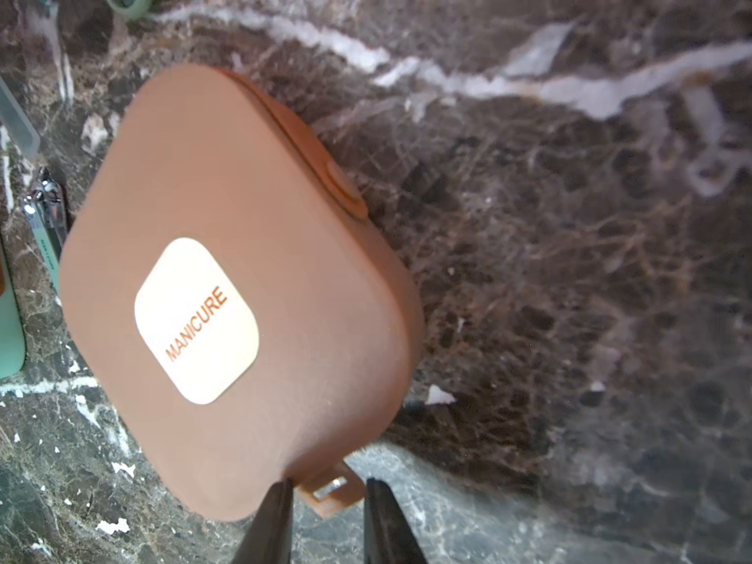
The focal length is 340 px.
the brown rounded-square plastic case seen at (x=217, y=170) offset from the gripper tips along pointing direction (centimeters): 2.7
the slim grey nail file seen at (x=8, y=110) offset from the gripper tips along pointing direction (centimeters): 11.5
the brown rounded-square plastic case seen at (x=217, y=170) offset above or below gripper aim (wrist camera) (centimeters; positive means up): 7.9
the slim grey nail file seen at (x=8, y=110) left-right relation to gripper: left
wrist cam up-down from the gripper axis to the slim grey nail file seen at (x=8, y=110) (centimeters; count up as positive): 9.5
